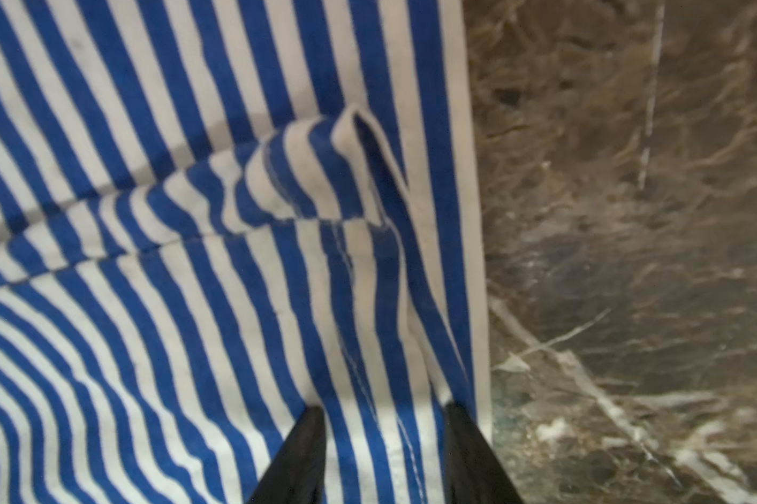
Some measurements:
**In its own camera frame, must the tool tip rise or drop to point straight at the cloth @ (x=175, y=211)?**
up

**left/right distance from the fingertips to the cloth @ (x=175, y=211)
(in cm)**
4.2 left

